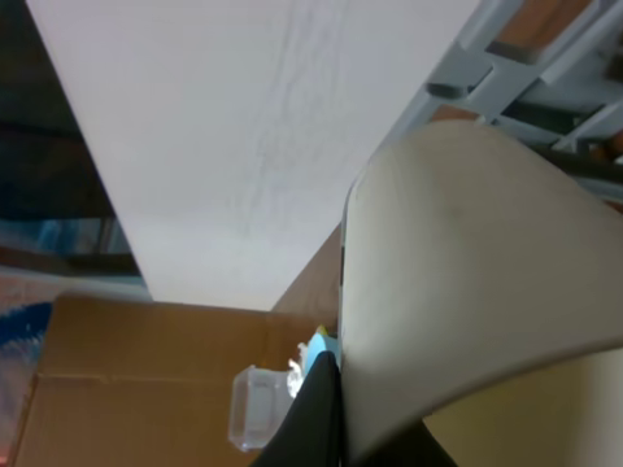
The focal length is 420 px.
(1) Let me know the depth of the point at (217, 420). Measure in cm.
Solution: approximately 122.1 centimetres
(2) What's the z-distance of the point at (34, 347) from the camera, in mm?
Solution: approximately 1196 millimetres
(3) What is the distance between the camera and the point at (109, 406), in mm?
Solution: approximately 1175 millimetres
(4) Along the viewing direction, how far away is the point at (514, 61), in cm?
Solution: approximately 17.0 centimetres
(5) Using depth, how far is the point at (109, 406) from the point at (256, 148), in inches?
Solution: approximately 39.2 inches
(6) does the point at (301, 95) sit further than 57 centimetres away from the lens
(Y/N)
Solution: N
